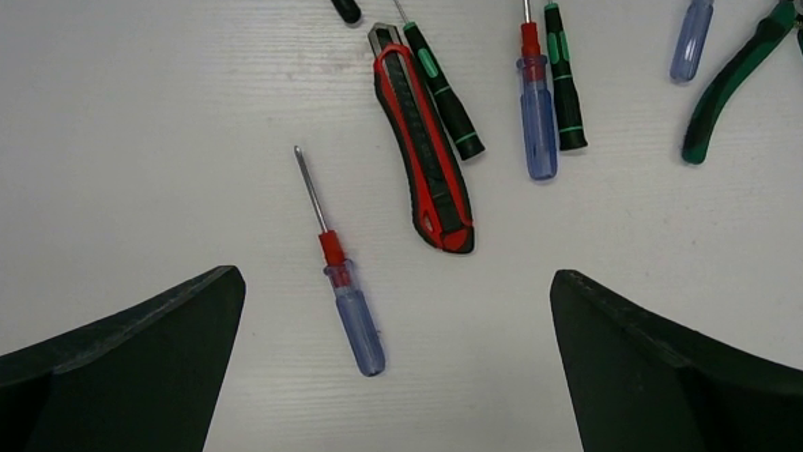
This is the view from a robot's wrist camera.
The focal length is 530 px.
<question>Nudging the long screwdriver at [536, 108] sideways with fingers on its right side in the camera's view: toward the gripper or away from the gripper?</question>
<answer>toward the gripper</answer>
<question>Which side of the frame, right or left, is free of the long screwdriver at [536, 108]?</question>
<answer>left</answer>
